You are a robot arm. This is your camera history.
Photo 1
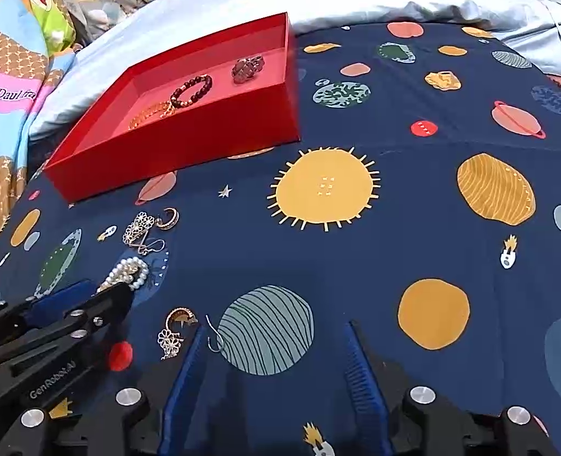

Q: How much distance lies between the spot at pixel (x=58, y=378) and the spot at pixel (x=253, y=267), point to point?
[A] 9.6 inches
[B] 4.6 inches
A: [B] 4.6 inches
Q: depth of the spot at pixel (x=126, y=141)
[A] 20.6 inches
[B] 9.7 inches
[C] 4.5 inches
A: [B] 9.7 inches
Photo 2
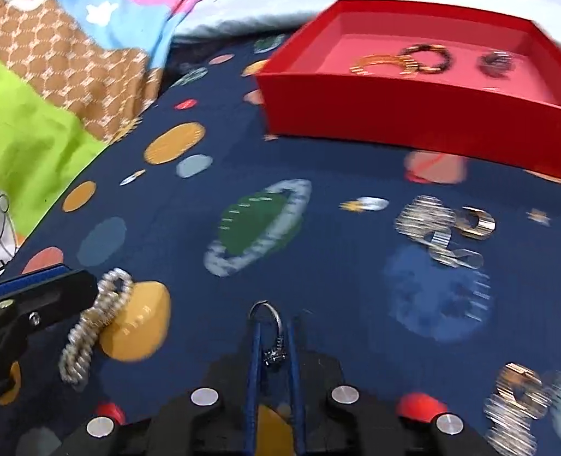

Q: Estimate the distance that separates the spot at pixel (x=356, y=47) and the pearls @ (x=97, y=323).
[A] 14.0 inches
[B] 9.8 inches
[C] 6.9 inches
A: [A] 14.0 inches
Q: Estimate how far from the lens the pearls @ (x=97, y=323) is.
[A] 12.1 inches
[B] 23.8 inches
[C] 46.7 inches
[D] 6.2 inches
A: [D] 6.2 inches
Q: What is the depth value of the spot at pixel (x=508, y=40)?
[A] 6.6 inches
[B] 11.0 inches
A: [B] 11.0 inches
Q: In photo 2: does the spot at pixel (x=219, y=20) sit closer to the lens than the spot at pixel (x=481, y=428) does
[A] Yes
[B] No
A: [B] No
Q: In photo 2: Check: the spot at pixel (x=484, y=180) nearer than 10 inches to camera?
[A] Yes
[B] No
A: [A] Yes
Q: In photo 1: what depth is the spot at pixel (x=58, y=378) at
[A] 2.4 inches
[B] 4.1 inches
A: [B] 4.1 inches
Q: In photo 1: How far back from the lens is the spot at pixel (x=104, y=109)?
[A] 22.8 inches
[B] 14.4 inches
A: [B] 14.4 inches
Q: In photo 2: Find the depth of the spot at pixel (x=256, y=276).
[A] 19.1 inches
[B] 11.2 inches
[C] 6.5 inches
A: [C] 6.5 inches
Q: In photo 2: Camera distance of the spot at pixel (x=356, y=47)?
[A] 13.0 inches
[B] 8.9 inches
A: [A] 13.0 inches
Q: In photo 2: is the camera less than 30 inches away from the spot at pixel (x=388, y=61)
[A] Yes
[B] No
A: [A] Yes
